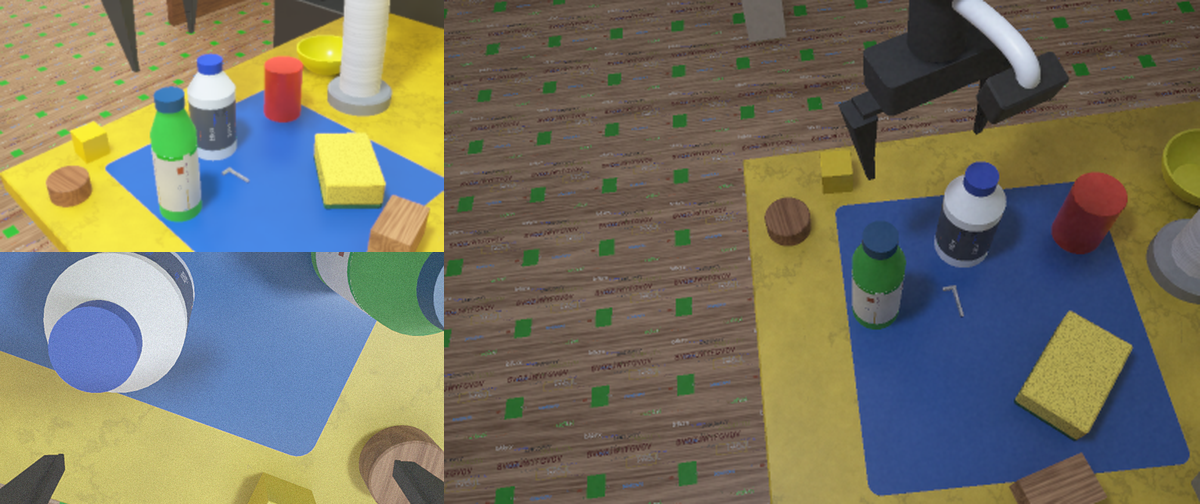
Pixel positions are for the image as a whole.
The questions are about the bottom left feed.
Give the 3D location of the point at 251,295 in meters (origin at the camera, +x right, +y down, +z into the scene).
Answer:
(0.017, -0.047, 0.290)

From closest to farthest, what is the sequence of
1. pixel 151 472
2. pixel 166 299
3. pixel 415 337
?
pixel 166 299 < pixel 415 337 < pixel 151 472

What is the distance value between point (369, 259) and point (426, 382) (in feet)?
0.497

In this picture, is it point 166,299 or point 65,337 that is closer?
point 65,337

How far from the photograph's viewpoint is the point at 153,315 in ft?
0.623

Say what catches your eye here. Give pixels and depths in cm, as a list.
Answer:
- cylinder (404,449): 29.5 cm
- bottle (119,317): 16.7 cm

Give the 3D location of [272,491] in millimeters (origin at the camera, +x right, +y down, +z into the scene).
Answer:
(30, 68, 306)

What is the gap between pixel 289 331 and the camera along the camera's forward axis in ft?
0.974

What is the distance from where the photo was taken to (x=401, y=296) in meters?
0.169

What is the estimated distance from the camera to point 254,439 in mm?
318

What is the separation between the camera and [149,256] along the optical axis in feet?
0.714

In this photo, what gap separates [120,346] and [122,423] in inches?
6.02

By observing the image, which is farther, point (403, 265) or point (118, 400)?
point (118, 400)

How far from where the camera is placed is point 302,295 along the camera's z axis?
0.953 feet

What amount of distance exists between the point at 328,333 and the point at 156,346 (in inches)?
5.36

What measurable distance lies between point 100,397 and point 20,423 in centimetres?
5.3

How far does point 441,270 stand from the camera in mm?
142

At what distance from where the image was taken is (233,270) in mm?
286
